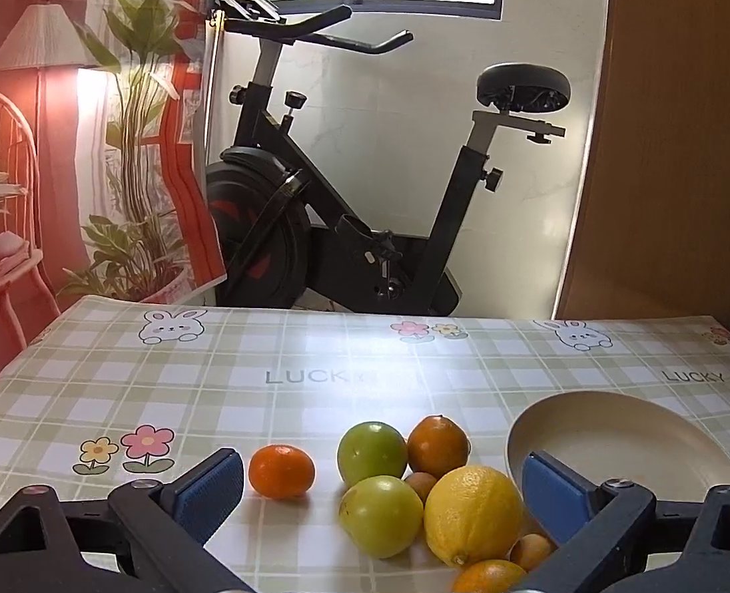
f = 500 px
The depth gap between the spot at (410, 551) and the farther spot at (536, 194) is 1.004 m.
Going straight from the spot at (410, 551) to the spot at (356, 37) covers 1.379 m.
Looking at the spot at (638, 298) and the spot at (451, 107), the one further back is the spot at (451, 107).
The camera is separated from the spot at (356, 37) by 1.306 m.
